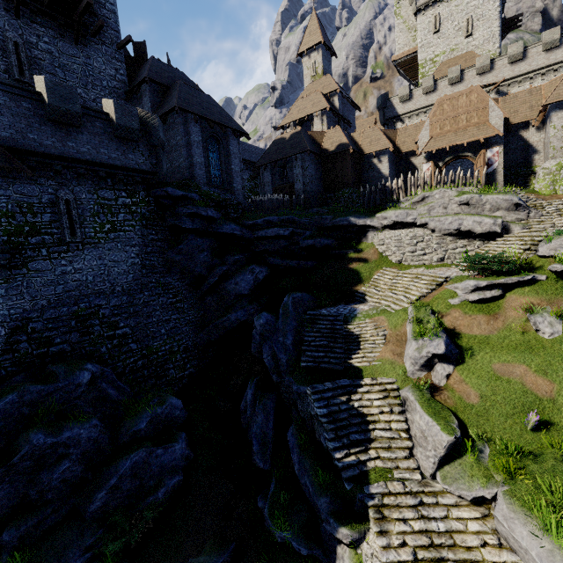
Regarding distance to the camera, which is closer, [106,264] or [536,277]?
[536,277]

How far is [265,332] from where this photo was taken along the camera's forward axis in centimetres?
1677

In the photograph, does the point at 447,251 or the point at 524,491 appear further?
the point at 447,251

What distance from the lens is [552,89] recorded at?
23.6m

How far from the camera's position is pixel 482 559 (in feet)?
26.0

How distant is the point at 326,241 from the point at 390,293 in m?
6.79

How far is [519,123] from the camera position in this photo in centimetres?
2478

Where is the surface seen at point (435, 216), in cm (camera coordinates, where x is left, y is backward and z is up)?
(-1063, -1950, 448)

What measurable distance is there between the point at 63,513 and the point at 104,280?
34.1ft

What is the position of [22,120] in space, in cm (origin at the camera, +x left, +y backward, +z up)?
(1174, -1276, 728)

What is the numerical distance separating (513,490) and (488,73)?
147 feet

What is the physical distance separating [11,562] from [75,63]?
26819 millimetres

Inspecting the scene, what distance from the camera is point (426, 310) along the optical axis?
1402 cm

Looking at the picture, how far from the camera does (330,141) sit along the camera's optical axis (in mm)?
29500

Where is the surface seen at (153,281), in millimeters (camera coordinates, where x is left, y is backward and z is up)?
(8142, -17906, -28)

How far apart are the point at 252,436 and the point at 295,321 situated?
266 inches

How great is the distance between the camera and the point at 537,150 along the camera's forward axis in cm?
2423

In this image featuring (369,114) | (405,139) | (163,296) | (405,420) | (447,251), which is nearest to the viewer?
(405,420)

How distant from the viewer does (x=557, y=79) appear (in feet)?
77.2

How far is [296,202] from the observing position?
28.6 meters

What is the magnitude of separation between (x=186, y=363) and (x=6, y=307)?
31.5 feet

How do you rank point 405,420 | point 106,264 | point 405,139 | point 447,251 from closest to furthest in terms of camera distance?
1. point 405,420
2. point 106,264
3. point 447,251
4. point 405,139

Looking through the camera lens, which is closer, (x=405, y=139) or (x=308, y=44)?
(x=405, y=139)
